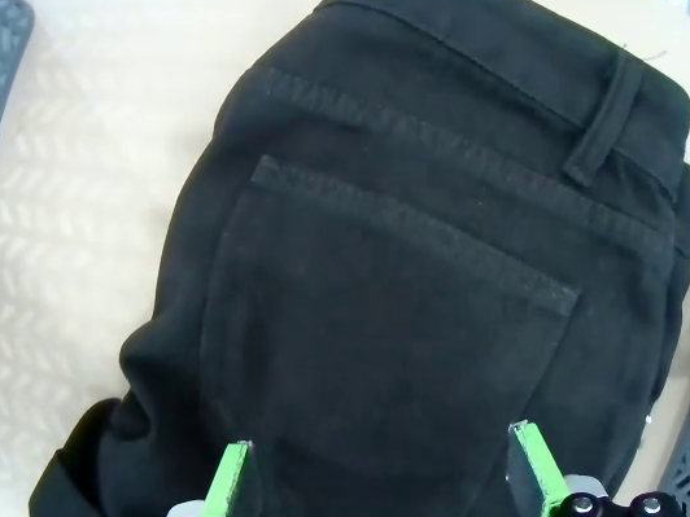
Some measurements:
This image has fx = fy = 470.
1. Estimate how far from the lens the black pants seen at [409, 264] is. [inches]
roughly 6.0 inches
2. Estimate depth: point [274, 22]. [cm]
roughly 19.8 centimetres
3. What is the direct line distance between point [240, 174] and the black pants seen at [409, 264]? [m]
roughly 0.065 metres
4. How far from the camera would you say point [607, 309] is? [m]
roughly 0.155 metres
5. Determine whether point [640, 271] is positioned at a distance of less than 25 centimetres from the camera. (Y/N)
Y
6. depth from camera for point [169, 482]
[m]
roughly 0.143 metres
